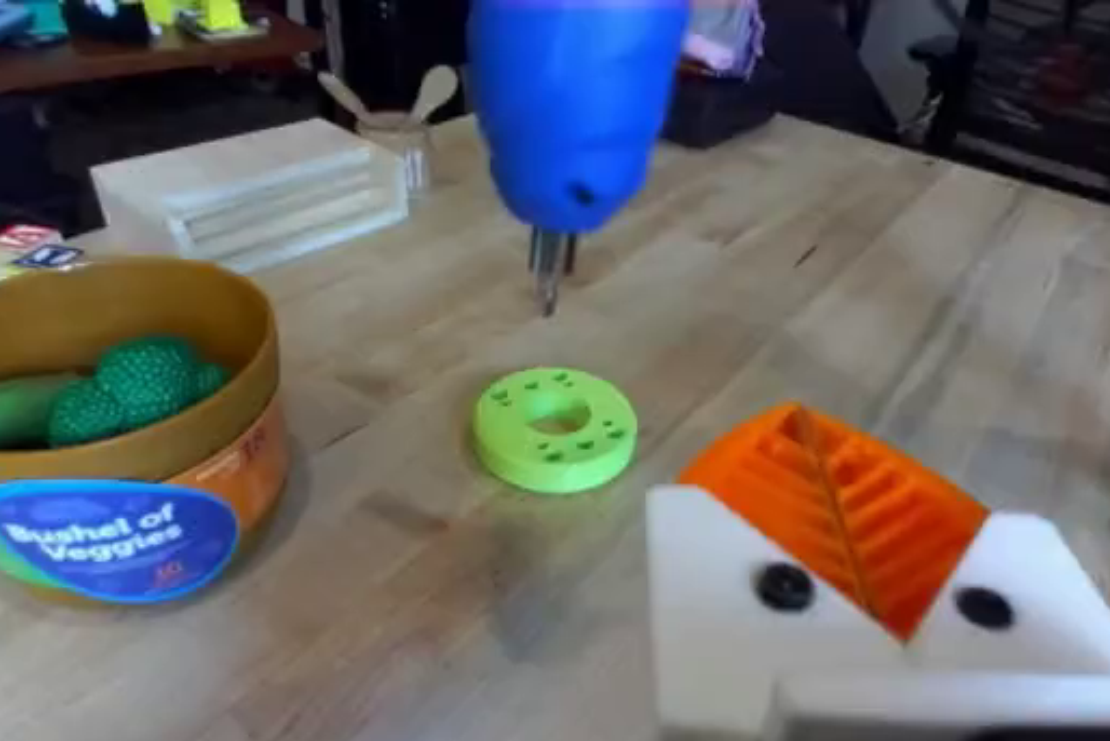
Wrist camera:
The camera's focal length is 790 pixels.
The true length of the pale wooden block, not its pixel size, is 221 millimeters.
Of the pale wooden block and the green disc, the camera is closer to the green disc.
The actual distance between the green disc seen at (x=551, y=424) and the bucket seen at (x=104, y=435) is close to 215 millimeters.
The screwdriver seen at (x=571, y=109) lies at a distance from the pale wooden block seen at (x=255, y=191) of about 463 millimeters.
